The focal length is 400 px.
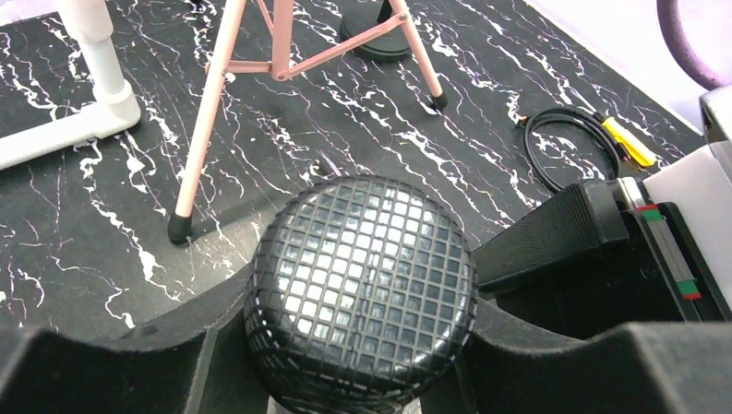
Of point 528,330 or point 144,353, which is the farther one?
point 528,330

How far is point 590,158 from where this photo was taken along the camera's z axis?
21.29 inches

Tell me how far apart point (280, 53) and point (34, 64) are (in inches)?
10.92

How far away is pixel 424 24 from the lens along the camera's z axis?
0.609 metres

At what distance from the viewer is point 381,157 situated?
464 millimetres

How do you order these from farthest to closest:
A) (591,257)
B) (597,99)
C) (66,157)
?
(597,99) > (66,157) > (591,257)

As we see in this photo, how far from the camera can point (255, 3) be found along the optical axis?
1.813 feet

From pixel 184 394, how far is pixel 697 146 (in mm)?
760

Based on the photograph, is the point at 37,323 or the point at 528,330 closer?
the point at 528,330

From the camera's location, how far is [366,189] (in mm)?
89

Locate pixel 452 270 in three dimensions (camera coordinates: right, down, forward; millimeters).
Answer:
(18, 13, 82)

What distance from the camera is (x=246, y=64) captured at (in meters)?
0.377

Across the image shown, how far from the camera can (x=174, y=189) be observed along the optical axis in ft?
1.272

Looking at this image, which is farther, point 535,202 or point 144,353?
point 535,202

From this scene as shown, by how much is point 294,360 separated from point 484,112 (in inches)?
20.55

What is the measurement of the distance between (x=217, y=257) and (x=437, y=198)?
0.790ft

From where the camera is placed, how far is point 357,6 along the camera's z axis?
58.0cm

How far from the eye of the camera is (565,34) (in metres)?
0.680

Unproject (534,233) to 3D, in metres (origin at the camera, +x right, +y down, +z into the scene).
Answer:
(0.059, 0.009, 0.144)

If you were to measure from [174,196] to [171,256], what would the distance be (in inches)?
2.51

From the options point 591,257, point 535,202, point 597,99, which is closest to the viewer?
point 591,257

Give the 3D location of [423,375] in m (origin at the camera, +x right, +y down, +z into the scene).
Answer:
(0.010, 0.031, 0.073)

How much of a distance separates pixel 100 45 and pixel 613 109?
0.654 metres
